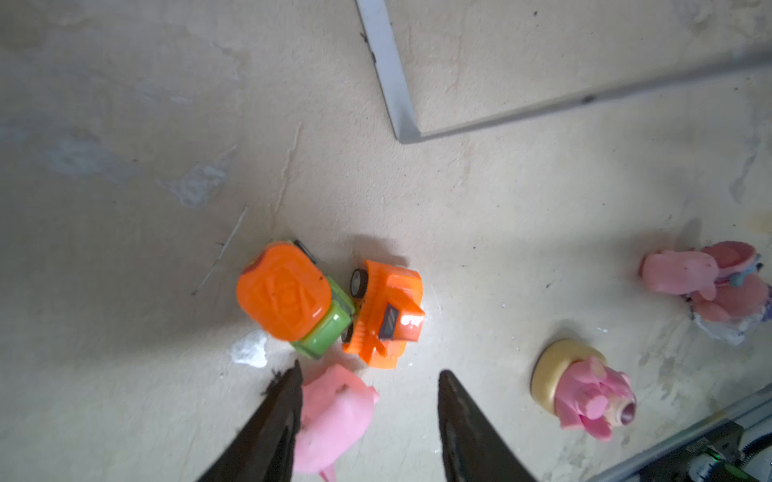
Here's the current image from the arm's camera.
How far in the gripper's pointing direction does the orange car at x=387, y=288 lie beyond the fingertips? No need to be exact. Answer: 33 millimeters
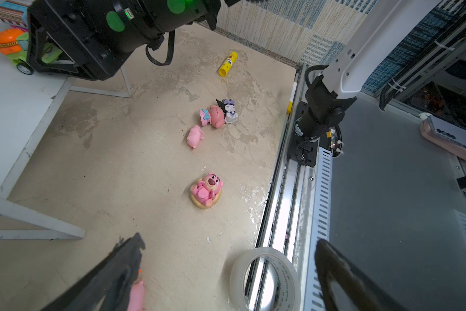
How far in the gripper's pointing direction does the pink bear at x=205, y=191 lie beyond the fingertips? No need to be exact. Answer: 190 millimeters
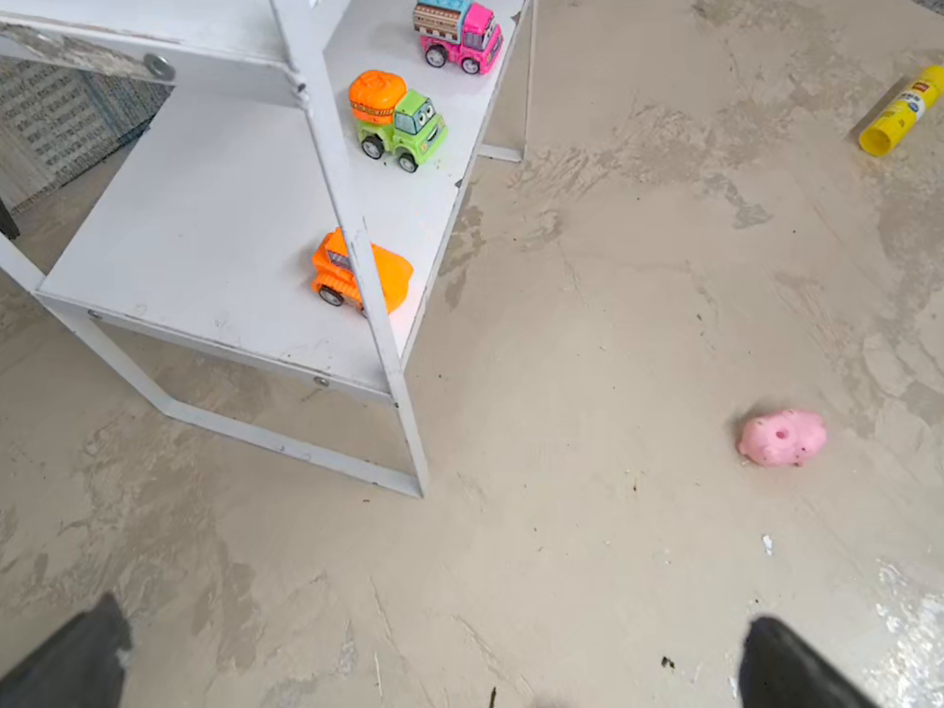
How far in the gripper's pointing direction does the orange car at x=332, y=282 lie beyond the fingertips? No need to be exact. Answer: 204 millimeters
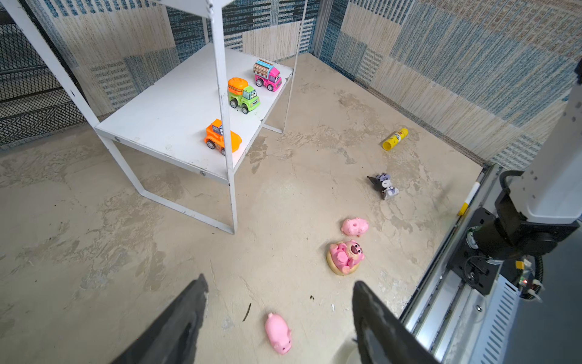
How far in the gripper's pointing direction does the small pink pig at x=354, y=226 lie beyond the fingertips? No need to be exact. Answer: 248 millimeters
